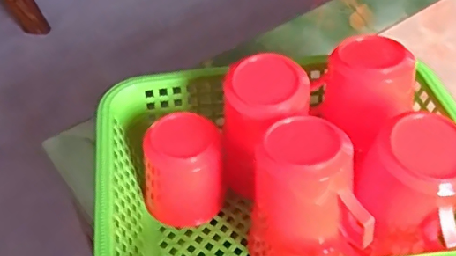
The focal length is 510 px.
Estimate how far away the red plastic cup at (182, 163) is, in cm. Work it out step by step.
Opposite edges: (182, 111), (182, 228)
Real size ≈ 9.9 cm
Size in the image = 228 − 111 = 117 px
Depth = focal length × real size ÷ size in the image = 510 × 9.9 ÷ 117 = 43.2 cm
